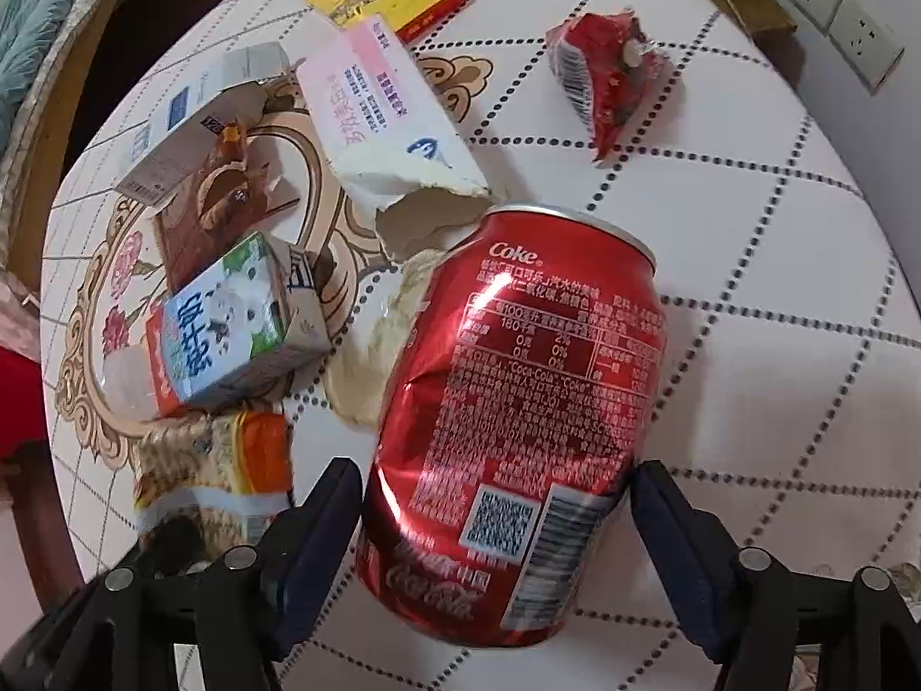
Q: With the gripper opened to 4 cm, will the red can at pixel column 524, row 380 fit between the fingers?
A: no
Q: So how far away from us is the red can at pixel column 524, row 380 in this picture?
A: The red can at pixel column 524, row 380 lies at roughly 9.8 cm from the camera.
